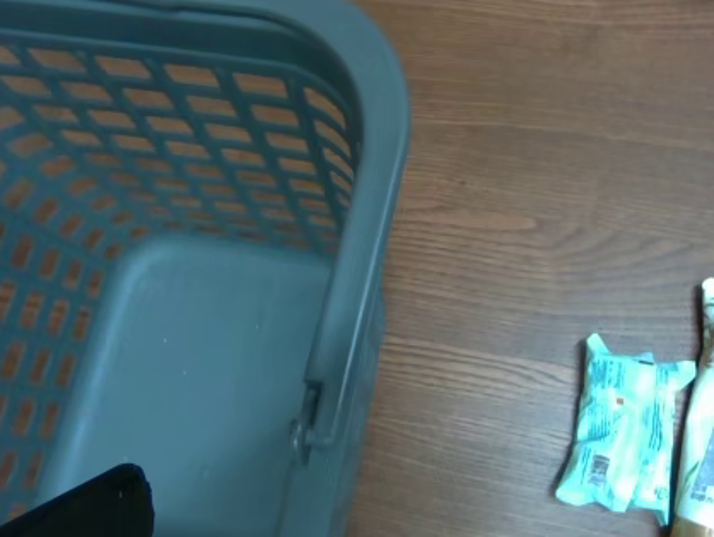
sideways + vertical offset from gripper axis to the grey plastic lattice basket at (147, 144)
left 173 mm, up 11 mm
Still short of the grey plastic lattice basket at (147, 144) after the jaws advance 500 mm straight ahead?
no
